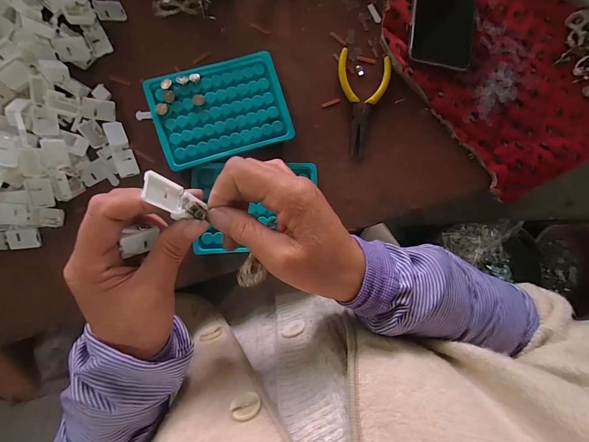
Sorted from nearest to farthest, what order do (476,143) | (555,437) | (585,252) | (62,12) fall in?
1. (555,437)
2. (62,12)
3. (476,143)
4. (585,252)

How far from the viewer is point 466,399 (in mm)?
196

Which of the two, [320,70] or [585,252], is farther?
[585,252]

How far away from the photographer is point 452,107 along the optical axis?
36.1 cm

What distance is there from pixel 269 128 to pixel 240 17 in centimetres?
13.8

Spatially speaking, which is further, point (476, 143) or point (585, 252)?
point (585, 252)

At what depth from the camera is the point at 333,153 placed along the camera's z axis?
34.7cm

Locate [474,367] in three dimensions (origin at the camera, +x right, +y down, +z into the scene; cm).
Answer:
(13.4, 10.9, 22.5)

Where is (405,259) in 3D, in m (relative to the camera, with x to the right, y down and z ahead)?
(0.090, 0.032, 0.245)

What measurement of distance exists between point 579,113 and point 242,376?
0.50 meters

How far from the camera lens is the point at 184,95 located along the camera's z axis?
0.31 meters

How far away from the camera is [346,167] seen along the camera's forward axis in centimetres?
34.7

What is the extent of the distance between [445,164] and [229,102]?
0.26m

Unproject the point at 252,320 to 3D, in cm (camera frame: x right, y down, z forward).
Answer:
(-4.8, 11.5, 34.8)

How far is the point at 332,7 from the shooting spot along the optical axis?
14.06 inches

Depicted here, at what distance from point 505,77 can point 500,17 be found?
76 mm

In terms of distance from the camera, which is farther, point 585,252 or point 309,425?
point 585,252

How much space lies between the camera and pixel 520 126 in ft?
1.22

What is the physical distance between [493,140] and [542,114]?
0.257 ft

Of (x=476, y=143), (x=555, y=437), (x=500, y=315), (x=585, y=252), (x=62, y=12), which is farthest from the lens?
(x=585, y=252)

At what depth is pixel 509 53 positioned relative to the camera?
375mm

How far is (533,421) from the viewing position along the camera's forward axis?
18.2cm

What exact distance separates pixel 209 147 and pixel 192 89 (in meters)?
0.06
